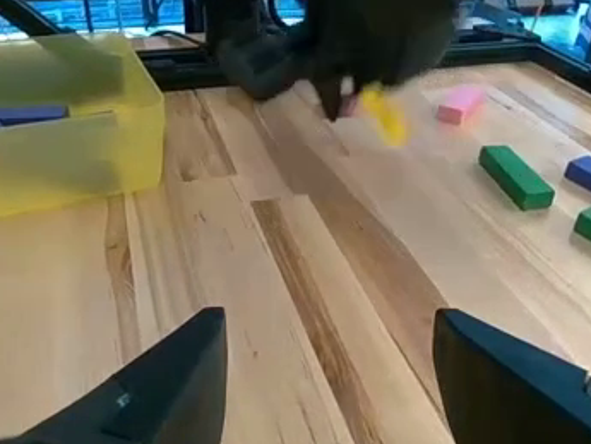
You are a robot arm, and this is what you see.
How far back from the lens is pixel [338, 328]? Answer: ~0.307 m.
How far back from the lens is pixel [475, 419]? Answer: ~0.088 m.
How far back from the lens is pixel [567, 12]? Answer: ~3.687 m.
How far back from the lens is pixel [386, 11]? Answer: ~0.291 m.
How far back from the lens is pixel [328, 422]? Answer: ~0.256 m.
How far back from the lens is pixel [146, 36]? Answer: ~0.681 m.
